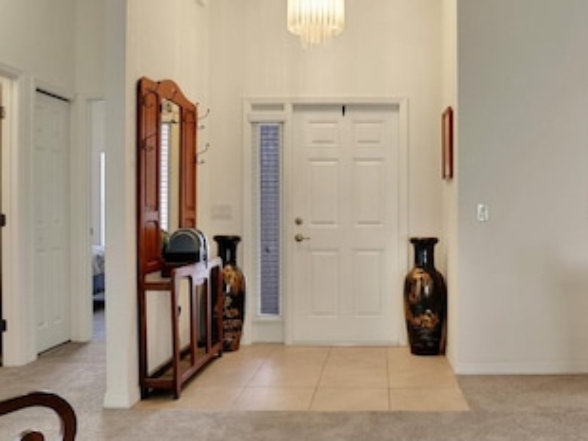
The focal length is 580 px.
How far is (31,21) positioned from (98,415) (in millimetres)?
2953

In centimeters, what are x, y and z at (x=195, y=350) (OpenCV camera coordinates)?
(-62, 86, 394)

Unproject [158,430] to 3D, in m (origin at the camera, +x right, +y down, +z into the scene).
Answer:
(-0.66, 1.07, 3.06)

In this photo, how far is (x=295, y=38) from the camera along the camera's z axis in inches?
191

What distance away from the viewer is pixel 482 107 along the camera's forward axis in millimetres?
3892

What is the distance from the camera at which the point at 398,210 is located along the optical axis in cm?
477

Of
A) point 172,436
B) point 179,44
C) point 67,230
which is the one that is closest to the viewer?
point 172,436

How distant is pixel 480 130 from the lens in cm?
389

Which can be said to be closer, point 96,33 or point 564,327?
point 564,327

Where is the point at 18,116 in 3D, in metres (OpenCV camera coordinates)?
(-1.93, -0.74, 4.48)

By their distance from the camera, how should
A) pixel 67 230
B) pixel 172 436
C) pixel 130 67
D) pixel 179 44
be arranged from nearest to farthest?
pixel 172 436
pixel 130 67
pixel 179 44
pixel 67 230

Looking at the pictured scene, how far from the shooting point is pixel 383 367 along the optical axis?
4.09 m

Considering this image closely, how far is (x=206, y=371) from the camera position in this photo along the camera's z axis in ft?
13.6

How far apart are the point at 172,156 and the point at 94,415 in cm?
175

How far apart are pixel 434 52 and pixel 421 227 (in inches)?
57.0

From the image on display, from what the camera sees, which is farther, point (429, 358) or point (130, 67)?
point (429, 358)

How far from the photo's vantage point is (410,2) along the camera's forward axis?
470cm

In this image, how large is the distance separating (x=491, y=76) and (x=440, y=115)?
2.64ft

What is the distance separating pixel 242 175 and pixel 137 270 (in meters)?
1.63

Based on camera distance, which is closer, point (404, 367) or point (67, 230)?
point (404, 367)

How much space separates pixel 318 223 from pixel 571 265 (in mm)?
2036

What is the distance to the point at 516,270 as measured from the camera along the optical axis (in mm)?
3877

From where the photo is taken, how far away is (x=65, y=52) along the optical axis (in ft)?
16.6
